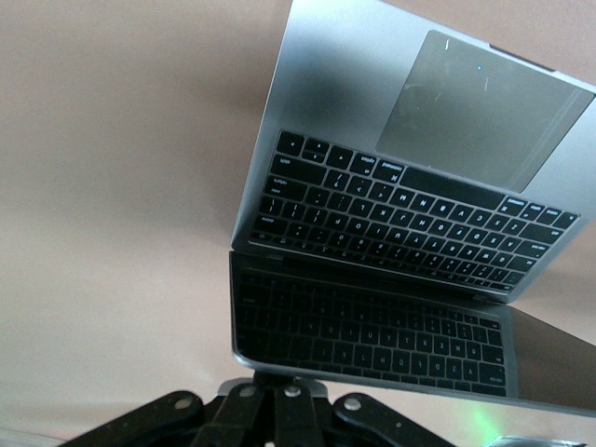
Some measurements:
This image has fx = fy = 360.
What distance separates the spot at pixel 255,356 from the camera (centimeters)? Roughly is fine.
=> 19 centimeters
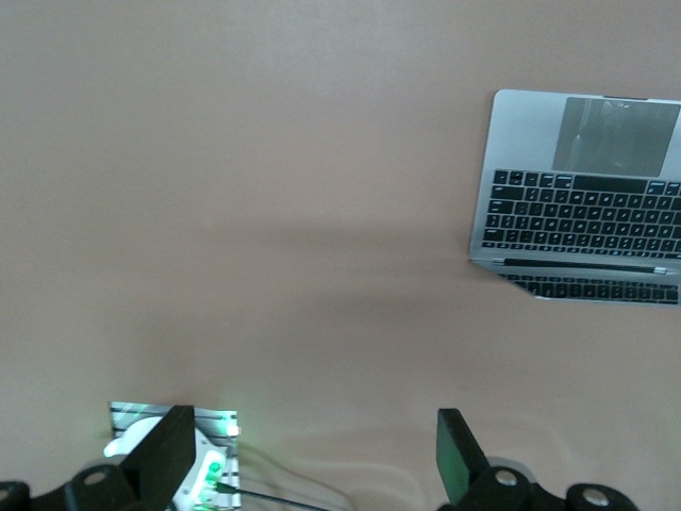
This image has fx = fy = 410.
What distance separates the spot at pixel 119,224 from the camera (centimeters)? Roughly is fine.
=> 53 centimeters
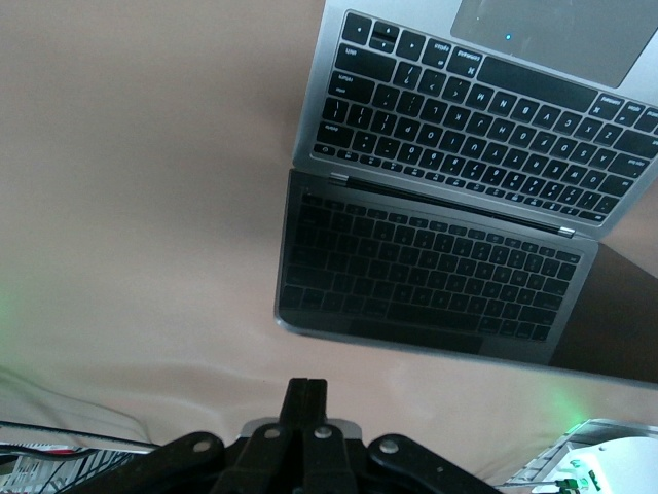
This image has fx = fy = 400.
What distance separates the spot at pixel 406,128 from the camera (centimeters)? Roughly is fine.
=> 30 centimeters
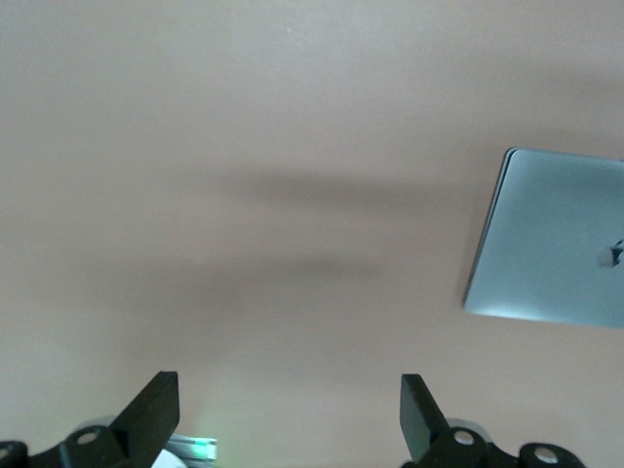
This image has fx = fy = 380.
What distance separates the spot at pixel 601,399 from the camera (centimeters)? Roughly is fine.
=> 54 centimeters
